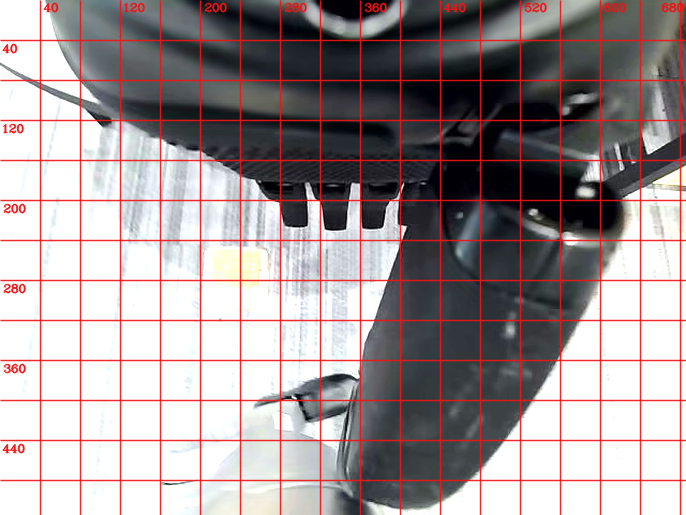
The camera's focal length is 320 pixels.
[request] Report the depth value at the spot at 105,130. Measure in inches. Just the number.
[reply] 26.5
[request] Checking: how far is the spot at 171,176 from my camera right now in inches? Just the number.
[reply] 26.2
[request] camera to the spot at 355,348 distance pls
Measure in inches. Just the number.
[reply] 24.7
